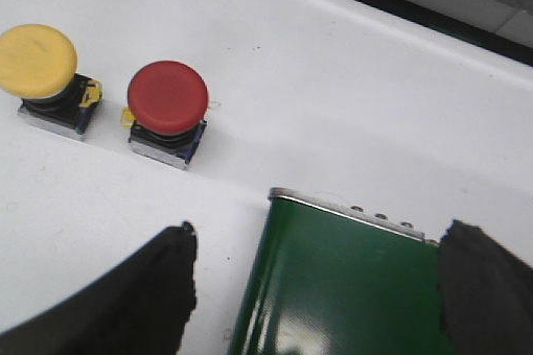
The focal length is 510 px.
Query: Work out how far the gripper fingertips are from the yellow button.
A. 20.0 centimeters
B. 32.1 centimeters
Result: A. 20.0 centimeters
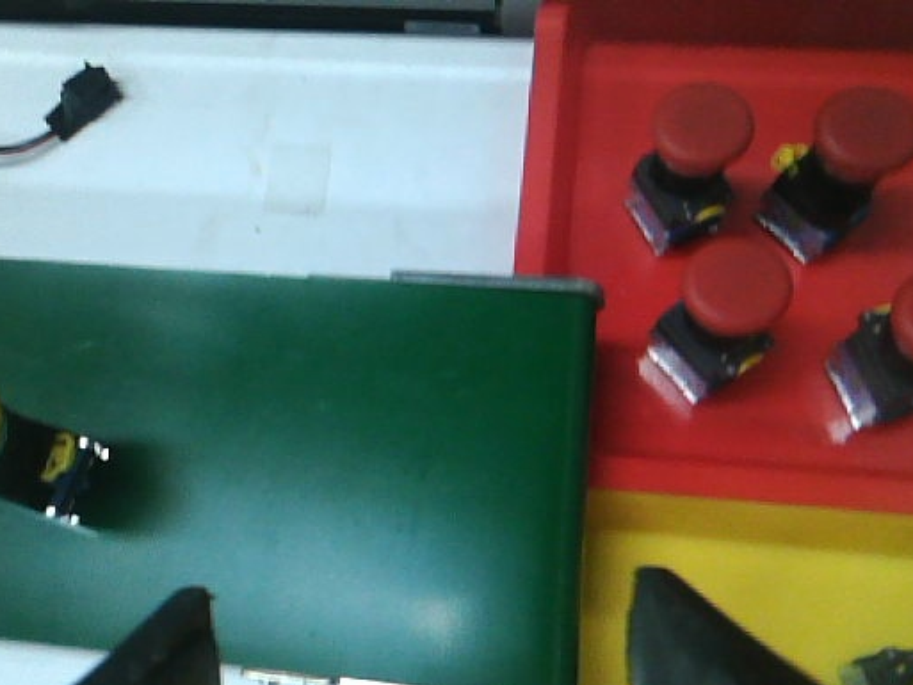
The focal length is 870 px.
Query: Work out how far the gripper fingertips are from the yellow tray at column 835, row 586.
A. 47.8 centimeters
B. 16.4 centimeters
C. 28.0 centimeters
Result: C. 28.0 centimeters
